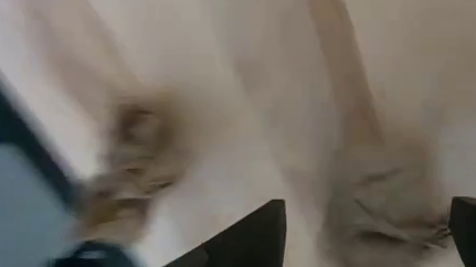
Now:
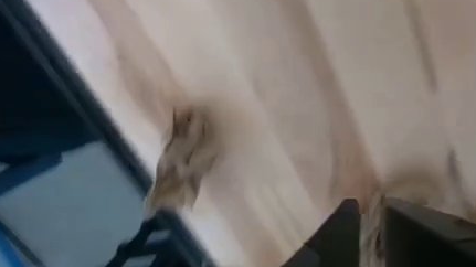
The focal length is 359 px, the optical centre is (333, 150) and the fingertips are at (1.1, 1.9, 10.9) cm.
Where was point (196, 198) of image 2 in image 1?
[145, 229]
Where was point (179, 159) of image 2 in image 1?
[123, 176]
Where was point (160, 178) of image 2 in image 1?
[91, 202]
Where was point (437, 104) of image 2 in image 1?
out of view
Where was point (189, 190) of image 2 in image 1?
[135, 218]
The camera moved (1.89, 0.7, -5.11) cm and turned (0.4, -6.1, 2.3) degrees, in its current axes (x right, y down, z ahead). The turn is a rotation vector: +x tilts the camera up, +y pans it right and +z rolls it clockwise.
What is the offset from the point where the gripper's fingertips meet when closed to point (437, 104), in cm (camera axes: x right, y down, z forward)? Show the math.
In image 1: out of view, so can't triangulate
Estimated depth ≈ 16.3 cm
Right of the camera = (x - centre x) · depth / focal length = (437 - 333) · 16.3 / 359 = 4.7 cm
Down from the camera = (y - centre y) · depth / focal length = (104 - 150) · 16.3 / 359 = -2.1 cm
Offset = (right, down, depth) - fingertips = (4.7, -2.1, 16.3) - (1.1, 1.9, 10.9) = (3.6, -4.0, 5.4) cm
Between the fingers? no
